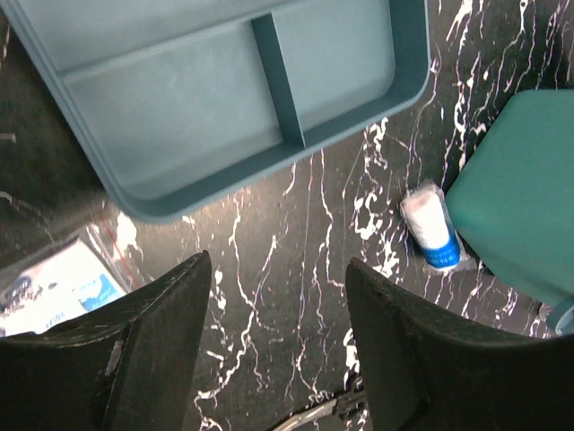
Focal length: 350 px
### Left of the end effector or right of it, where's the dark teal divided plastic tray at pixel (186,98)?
Left.

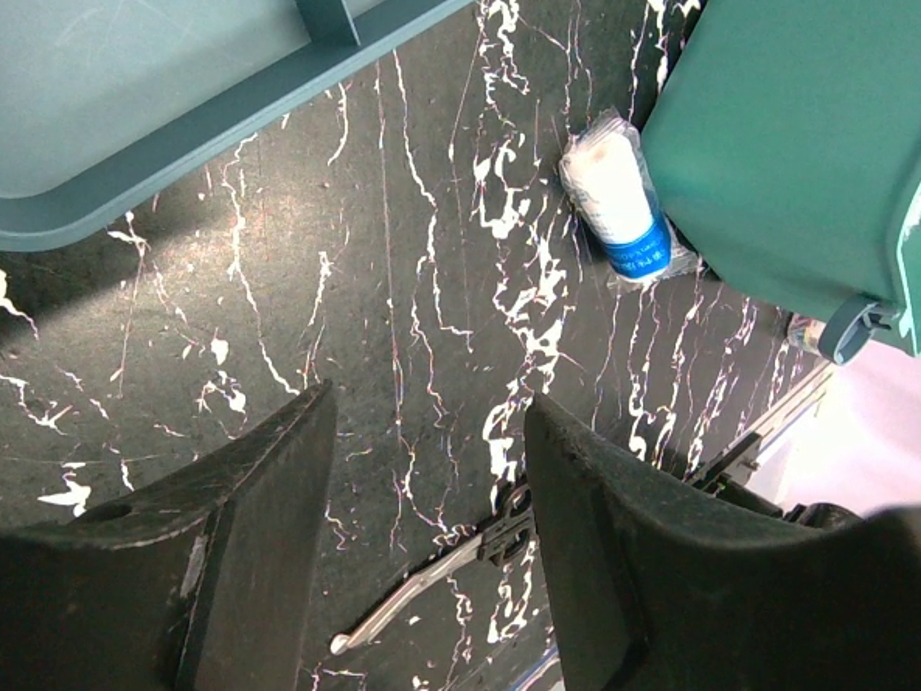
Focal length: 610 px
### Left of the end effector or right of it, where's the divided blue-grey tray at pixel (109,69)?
Left.

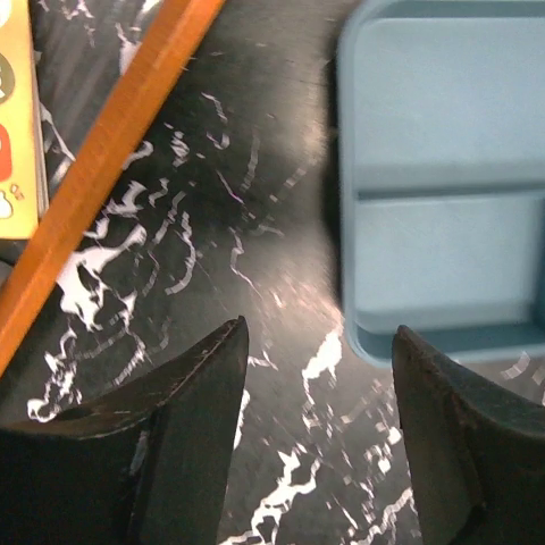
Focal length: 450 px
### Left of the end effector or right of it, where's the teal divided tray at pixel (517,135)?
Right.

